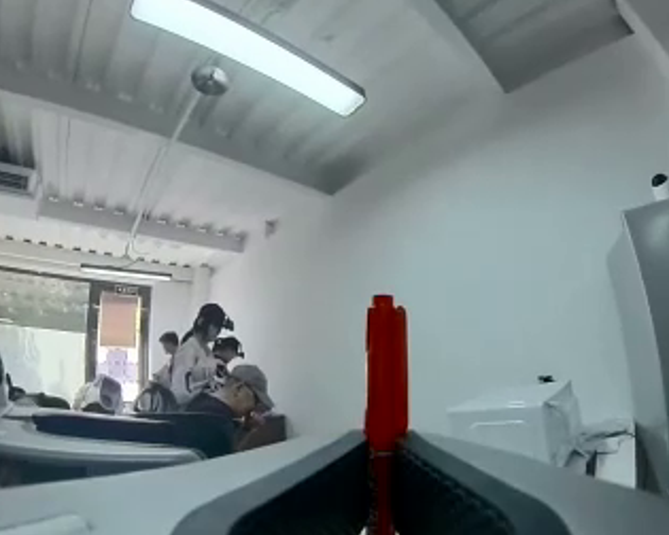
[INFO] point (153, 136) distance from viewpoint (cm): 201
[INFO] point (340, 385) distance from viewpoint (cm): 238
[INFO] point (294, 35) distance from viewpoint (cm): 155
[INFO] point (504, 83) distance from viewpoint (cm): 167
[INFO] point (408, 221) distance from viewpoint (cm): 209
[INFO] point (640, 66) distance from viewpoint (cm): 104
